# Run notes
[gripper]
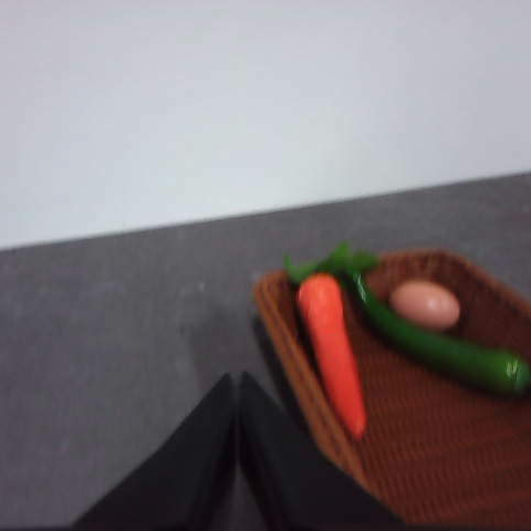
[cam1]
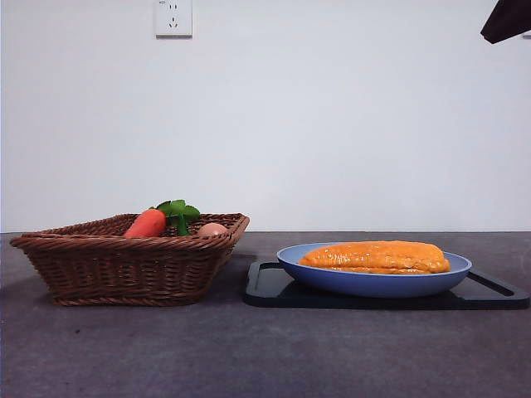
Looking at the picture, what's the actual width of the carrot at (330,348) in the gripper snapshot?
The estimated width of the carrot at (330,348) in the gripper snapshot is 2.8 centimetres.
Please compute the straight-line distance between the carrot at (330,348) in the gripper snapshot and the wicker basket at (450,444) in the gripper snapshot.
Straight-line distance, the carrot at (330,348) in the gripper snapshot to the wicker basket at (450,444) in the gripper snapshot: 10.2 centimetres.
